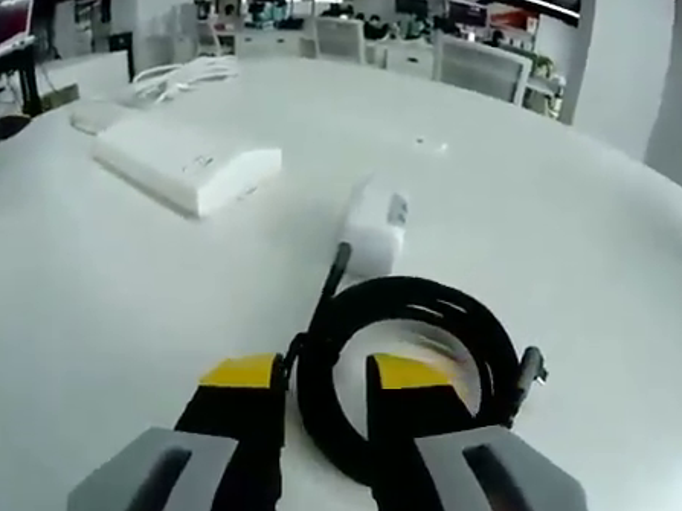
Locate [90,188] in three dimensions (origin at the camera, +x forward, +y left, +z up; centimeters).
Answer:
(23.3, 23.6, 5.6)

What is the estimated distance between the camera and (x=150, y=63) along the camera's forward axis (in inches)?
120.20

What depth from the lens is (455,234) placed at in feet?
0.791

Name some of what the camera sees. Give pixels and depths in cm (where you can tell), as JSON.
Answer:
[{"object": "white charger brick", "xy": [374, 226], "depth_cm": 16.7}, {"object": "black coiled cable", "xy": [318, 392]}, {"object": "power strip", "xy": [186, 167], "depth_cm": 21.6}]

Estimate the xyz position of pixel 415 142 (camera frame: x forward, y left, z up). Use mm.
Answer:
(385, -96, 141)

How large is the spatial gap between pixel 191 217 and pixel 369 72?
790 mm

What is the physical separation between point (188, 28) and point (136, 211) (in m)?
4.013

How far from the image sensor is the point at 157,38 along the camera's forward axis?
9.693 ft

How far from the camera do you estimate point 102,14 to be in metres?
2.775

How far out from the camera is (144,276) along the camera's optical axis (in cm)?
17.0

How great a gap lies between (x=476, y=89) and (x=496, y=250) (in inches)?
54.83

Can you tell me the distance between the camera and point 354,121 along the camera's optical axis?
0.423 metres

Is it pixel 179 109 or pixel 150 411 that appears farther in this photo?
pixel 179 109

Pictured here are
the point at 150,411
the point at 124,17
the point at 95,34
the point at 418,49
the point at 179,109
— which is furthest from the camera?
the point at 95,34

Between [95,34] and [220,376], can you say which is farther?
[95,34]

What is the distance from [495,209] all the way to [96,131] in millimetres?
510

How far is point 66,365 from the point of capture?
11.4 centimetres

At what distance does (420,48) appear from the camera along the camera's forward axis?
229.3 cm
